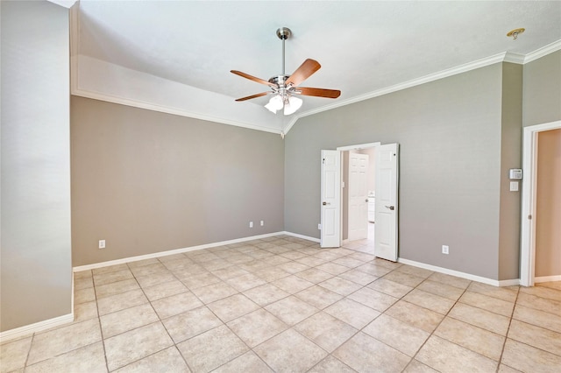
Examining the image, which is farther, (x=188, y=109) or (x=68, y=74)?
(x=188, y=109)

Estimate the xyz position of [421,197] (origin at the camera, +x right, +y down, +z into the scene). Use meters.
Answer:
(2.32, 0.18, 3.84)

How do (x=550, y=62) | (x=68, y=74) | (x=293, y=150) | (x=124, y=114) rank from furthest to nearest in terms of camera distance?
1. (x=293, y=150)
2. (x=124, y=114)
3. (x=550, y=62)
4. (x=68, y=74)

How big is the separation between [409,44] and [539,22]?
1.22 m

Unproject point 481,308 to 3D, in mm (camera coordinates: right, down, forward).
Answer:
(2247, 1366, 2602)

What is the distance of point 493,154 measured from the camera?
10.4ft

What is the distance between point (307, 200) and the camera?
567 cm

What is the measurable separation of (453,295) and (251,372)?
2652mm

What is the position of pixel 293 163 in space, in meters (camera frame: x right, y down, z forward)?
(0.33, -0.60, 6.00)

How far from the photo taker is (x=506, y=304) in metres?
2.69

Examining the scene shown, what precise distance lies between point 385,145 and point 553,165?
2183 mm

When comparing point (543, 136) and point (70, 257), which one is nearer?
point (70, 257)

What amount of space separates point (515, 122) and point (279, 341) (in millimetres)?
4050

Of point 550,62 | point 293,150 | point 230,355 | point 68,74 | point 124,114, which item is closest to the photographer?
point 230,355

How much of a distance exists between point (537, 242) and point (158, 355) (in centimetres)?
483

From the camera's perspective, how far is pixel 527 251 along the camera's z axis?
314 centimetres

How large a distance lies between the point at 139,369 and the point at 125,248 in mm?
2719

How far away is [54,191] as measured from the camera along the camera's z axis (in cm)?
220

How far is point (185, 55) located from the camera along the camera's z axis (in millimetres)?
3262

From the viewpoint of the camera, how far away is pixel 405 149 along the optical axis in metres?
4.01

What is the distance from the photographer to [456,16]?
2.41m

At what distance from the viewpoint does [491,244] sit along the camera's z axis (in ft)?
10.4

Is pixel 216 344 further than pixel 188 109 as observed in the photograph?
No
